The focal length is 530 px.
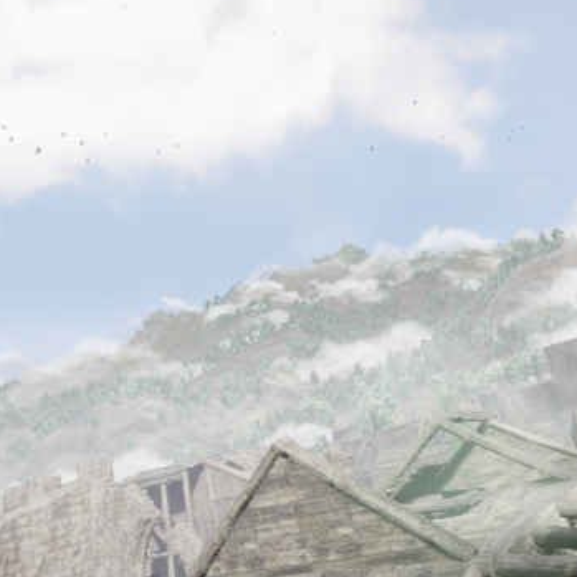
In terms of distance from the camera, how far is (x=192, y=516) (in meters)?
38.8

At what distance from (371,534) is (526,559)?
3350mm

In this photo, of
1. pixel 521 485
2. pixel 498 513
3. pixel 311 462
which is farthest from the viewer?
pixel 521 485

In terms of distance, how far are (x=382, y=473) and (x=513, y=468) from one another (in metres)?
30.3

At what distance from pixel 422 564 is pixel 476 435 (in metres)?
9.65

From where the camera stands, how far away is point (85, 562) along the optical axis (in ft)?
94.3

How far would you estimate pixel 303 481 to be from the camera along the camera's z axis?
12.7 m

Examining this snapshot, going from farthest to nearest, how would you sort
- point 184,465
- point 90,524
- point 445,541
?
point 184,465
point 90,524
point 445,541

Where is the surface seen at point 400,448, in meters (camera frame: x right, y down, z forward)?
(11.48, 16.34, 51.49)

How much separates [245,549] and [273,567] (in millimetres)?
993

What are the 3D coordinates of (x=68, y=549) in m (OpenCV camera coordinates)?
(-10.72, 13.29, 28.37)

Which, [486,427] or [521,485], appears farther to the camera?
[486,427]

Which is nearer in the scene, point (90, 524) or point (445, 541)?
point (445, 541)

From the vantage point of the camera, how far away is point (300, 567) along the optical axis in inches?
492

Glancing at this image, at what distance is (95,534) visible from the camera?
29367 mm

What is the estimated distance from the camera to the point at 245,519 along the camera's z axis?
13.8 m

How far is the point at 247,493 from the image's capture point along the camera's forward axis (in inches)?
540

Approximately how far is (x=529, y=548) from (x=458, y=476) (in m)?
13.8

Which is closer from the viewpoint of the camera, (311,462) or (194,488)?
(311,462)

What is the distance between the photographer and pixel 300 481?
12790 mm

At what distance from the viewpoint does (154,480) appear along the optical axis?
136ft

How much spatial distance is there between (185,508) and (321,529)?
107ft

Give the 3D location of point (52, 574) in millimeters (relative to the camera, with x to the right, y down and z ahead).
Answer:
(-11115, 14001, 27423)
